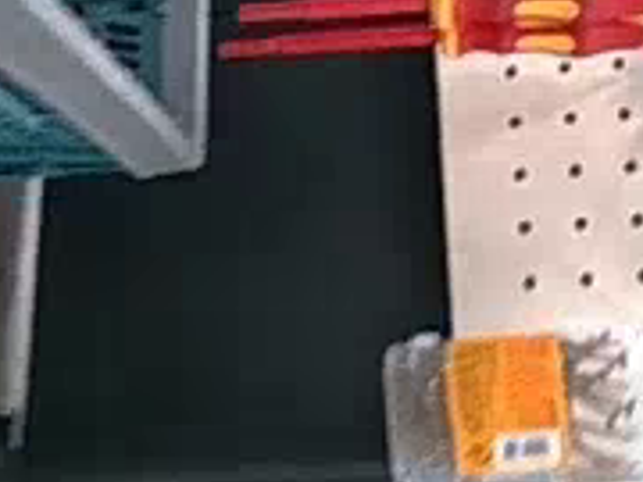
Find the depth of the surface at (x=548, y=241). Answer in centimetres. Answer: Approximately 39 centimetres.
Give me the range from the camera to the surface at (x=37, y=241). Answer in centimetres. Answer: Approximately 51 centimetres.
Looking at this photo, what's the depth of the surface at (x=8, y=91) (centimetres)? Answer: Approximately 31 centimetres.
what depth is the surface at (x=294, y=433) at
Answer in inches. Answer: Approximately 18 inches.
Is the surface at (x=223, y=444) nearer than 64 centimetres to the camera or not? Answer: Yes.
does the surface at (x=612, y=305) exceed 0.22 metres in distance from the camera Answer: Yes.
